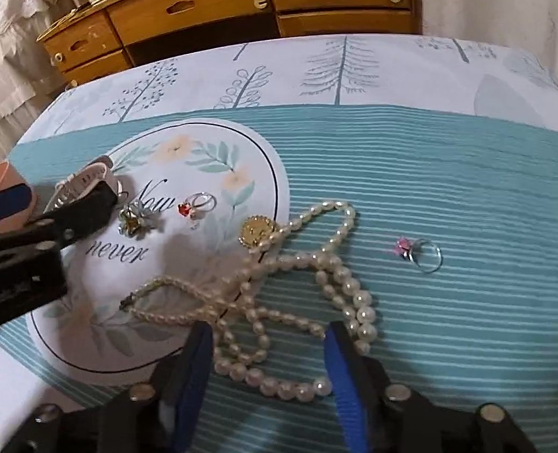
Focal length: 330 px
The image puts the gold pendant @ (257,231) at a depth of 16.7 cm.
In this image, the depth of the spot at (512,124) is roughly 18.2 cm.
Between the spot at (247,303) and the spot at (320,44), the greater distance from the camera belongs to the spot at (320,44).
